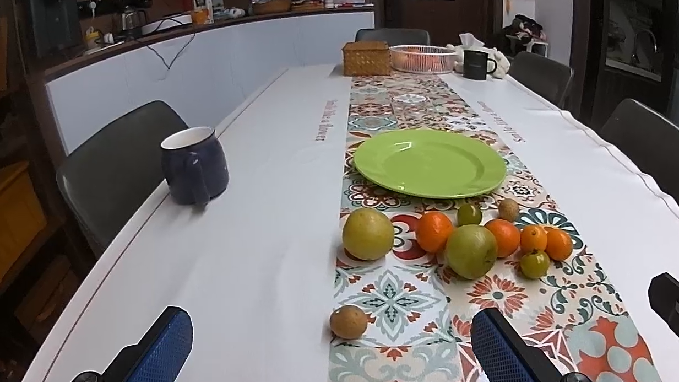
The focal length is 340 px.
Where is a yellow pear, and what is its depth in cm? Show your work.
Pixel: (368, 235)
Edge pixels: (341, 234), (394, 234)
Apparent size = 394 - 341 = 53 px
Actual size ~ 4.8 cm
Depth = focal length * actual size / apparent size = 340 * 4.8 / 53 = 30.8 cm
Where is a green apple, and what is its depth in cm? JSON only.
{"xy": [472, 251], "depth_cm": 26.8}
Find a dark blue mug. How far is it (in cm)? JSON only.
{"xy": [195, 163], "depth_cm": 38.7}
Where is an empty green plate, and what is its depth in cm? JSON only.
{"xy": [430, 162], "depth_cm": 48.2}
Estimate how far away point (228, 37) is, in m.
1.771
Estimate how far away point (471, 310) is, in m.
0.261
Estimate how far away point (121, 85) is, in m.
0.956
